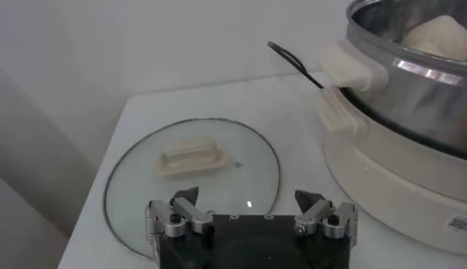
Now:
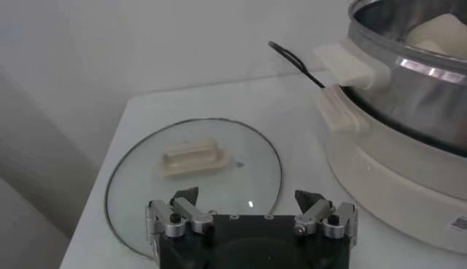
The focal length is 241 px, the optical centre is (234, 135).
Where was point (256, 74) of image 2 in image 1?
[255, 75]
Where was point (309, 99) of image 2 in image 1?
[307, 100]
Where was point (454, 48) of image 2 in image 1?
[451, 50]
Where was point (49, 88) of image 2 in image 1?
[48, 88]
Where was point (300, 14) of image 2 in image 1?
[299, 15]
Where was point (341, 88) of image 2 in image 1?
[339, 88]
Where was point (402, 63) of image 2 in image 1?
[399, 65]
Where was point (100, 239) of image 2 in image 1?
[98, 239]
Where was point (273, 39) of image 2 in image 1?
[272, 39]
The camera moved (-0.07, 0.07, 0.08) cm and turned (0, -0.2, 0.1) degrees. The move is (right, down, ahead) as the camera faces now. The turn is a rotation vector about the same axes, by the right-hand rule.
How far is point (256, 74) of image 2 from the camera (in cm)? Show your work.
Match in image 1: (255, 75)
Lens distortion: small
With the camera's turn undone = (255, 75) rotated by (0, 0.2, -0.1) degrees = (256, 75)
Parallax in y = 75 − 74 = 1 px, too small to triangulate
Depth by eye ≈ 60.9 cm
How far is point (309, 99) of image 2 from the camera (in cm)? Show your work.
Match in image 1: (307, 100)
Lens distortion: small
With the camera's turn undone = (307, 100) rotated by (0, 0.2, -0.1) degrees = (308, 100)
Parallax in x = 308 − 309 = -1 px, too small to triangulate
Depth by eye ≈ 53.6 cm
